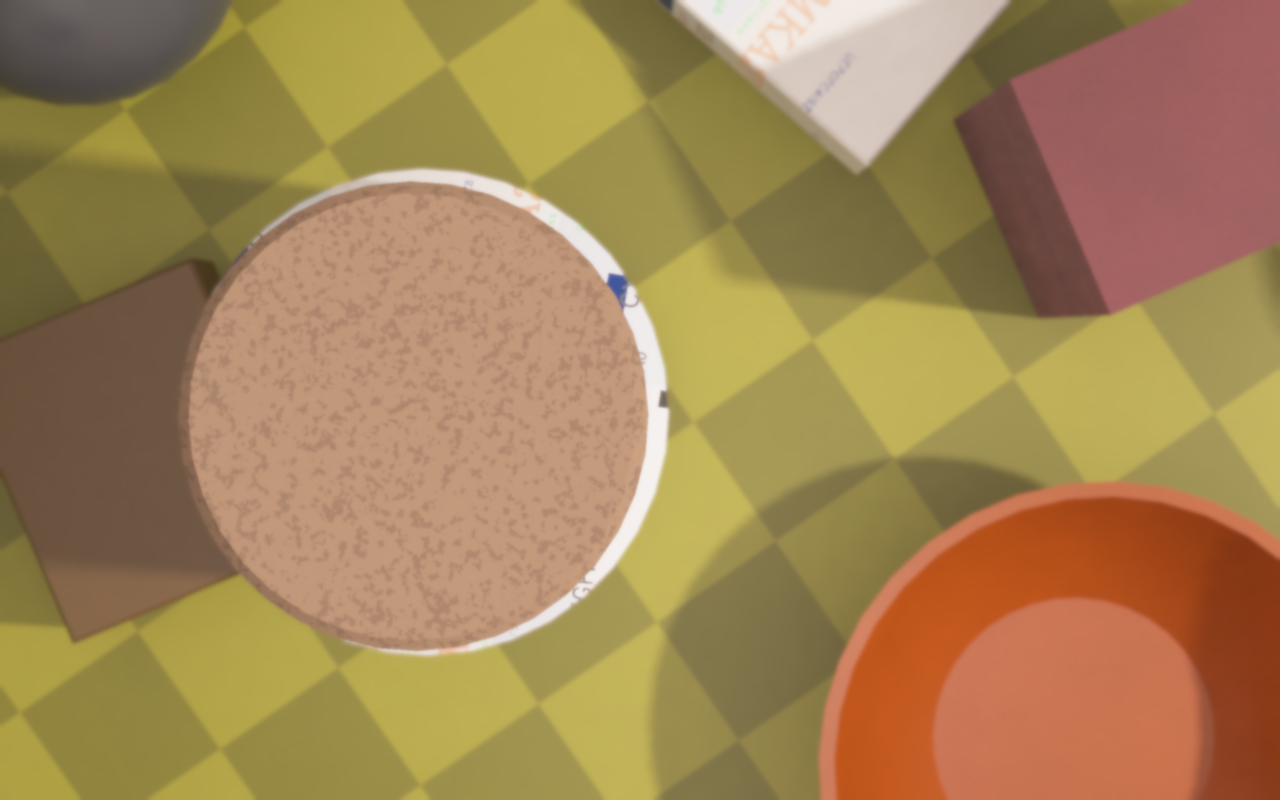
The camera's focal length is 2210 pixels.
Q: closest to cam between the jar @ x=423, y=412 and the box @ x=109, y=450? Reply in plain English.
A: Between the jar @ x=423, y=412 and the box @ x=109, y=450, the one closer to the camera is the jar.
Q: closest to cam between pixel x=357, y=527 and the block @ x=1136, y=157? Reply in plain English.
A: Between pixel x=357, y=527 and the block @ x=1136, y=157, the one closer to the camera is pixel x=357, y=527.
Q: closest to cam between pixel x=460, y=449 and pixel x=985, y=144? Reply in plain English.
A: Between pixel x=460, y=449 and pixel x=985, y=144, the one closer to the camera is pixel x=460, y=449.
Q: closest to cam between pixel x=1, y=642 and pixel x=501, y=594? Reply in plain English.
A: Between pixel x=1, y=642 and pixel x=501, y=594, the one closer to the camera is pixel x=501, y=594.
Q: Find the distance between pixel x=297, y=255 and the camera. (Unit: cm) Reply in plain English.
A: From where the picture was taken, pixel x=297, y=255 is about 33.8 centimetres away.
